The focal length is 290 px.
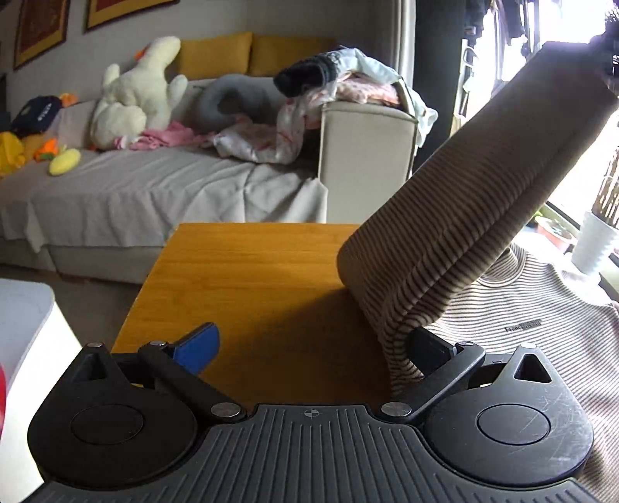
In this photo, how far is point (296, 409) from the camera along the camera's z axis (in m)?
0.062

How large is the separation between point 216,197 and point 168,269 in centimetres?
48.8

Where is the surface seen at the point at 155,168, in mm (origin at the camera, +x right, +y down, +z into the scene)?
(-481, -270, 783)

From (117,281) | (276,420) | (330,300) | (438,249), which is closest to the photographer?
(276,420)

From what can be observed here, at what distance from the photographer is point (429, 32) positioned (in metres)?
0.860

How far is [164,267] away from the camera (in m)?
0.265

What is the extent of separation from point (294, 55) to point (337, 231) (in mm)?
1224

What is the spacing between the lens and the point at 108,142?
1.022 m

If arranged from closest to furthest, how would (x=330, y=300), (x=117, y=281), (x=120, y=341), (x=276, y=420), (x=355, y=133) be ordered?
1. (x=276, y=420)
2. (x=120, y=341)
3. (x=330, y=300)
4. (x=355, y=133)
5. (x=117, y=281)

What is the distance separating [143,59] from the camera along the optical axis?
948mm

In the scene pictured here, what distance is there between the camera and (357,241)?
0.191m

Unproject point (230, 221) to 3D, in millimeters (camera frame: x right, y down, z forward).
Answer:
(-212, -90, 747)

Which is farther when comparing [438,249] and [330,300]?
[330,300]

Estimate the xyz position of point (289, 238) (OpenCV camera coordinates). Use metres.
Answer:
(-0.023, -0.018, 0.326)

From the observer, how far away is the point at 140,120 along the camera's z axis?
999 mm

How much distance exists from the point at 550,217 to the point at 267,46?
7.671ft

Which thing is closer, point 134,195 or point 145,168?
point 134,195

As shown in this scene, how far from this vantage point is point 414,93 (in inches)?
32.74

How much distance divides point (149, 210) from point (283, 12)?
3.910 ft

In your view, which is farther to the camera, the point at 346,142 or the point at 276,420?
the point at 346,142

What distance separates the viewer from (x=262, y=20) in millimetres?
1092

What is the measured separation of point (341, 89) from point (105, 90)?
3.951 feet

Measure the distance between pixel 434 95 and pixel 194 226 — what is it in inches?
45.54
